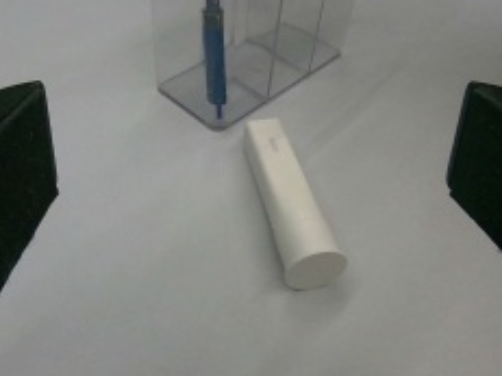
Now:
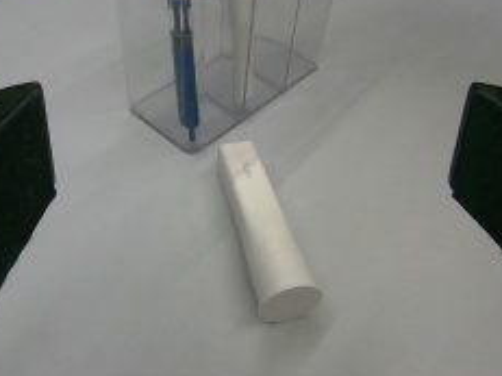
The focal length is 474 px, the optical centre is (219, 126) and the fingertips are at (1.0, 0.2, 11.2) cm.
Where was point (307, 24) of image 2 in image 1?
[333, 10]
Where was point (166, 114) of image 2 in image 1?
[193, 93]
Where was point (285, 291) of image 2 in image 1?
[311, 256]
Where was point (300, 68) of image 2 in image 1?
[325, 54]
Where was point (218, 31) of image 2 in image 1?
[247, 13]
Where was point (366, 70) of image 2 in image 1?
[388, 58]
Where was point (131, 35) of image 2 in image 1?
[162, 15]
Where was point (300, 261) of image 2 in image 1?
[326, 229]
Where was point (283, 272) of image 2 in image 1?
[309, 239]
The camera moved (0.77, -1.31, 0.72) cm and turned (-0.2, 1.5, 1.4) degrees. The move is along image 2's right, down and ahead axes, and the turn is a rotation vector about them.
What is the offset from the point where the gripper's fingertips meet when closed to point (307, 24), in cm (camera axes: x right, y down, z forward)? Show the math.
In image 1: (333, 10)
Lens distortion: small
Corrected for the turn = (333, 10) rotated by (0.2, -1.5, -1.4) degrees = (317, 6)
Shift in y = 6 - 24 = -18 px
Pixels from centre = 6 - 126 = -120 px
Depth = (focal length × move down - pixels from centre × move ahead) / shift = (474 × (-1.31) - (-120) × 0.72) / (-18) = (-620.94 - (-86.4)) / (-18) = -534.54 / (-18) = 29.7 cm
Right of the camera = (x - centre x) × depth / focal length = (307 - 219) × 29.7 / 474 = 5.5 cm
Down from the camera = (y - centre y) × depth / focal length = (24 - 126) × 29.7 / 474 = -6.4 cm
From the fingertips = (right, down, depth) - fingertips = (5.5, -6.4, 29.7) - (1.0, 0.2, 11.2) = (4.5, -6.6, 18.5) cm
Would closing now pinch that exact spot? no
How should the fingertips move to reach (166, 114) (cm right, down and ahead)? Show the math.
In image 1: (193, 93)
Lens distortion: small
Corrected for the turn = (193, 93) rotated by (0.2, -1.5, -1.4) degrees = (180, 92)
Shift in y = 92 - 114 = -22 px
Pixels from centre = 92 - 126 = -34 px
Depth = (focal length × move down - pixels from centre × move ahead) / shift = (474 × (-1.31) - (-34) × 0.72) / (-22) = (-620.94 - (-24.48)) / (-22) = -596.46 / (-22) = 27.1 cm
Right of the camera = (x - centre x) × depth / focal length = (166 - 219) × 27.1 / 474 = -3.0 cm
Down from the camera = (y - centre y) × depth / focal length = (114 - 126) × 27.1 / 474 = -0.7 cm
From the fingertips = (right, down, depth) - fingertips = (-3.0, -0.7, 27.1) - (1.0, 0.2, 11.2) = (-4.0, -0.9, 15.9) cm
Would closing now pinch that exact spot? no
